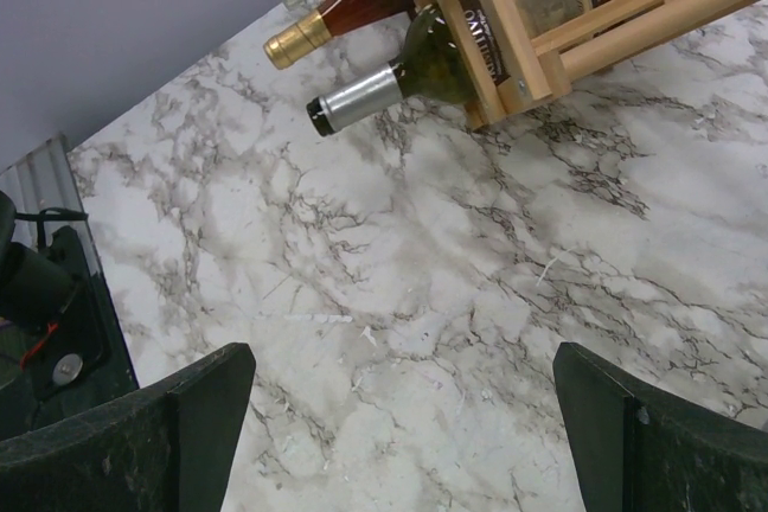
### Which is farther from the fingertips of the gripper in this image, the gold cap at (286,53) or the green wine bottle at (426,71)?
the gold cap

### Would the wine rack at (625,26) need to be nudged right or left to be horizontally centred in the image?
left

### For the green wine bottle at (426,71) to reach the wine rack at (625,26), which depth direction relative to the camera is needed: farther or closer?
closer

